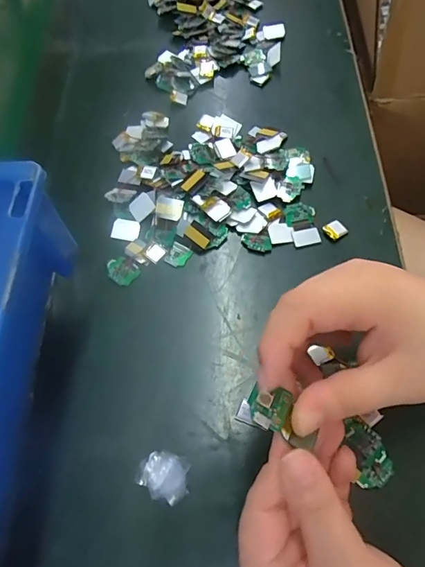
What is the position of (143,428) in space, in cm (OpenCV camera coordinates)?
(-4.5, 9.5, 27.8)

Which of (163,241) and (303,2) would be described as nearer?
(163,241)

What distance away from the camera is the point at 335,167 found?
37.4 centimetres

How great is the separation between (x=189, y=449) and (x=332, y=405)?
0.388 ft

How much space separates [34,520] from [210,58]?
0.425 metres

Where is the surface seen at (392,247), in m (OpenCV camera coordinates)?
(0.144, -0.028, 0.338)

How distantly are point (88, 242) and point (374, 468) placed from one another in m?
0.262

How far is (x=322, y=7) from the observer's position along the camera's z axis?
472 millimetres

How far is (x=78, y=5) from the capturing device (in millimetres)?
501

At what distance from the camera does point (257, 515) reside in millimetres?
196

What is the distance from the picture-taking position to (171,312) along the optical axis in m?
0.315

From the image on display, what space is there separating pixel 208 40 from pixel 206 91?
0.225 feet

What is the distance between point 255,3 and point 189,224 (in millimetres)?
307

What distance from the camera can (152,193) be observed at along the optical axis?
1.170 ft

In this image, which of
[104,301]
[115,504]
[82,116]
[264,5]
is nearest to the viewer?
[115,504]

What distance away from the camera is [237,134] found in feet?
1.275

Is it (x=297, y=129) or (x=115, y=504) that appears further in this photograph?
(x=297, y=129)

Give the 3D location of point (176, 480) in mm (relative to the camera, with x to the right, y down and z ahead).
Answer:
(-22, 123, 265)

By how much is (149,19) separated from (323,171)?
0.905 ft

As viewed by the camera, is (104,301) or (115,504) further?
(104,301)

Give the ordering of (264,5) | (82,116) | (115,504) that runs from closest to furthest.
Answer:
(115,504) < (82,116) < (264,5)

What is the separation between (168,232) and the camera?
0.342m

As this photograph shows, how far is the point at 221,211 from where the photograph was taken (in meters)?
0.342
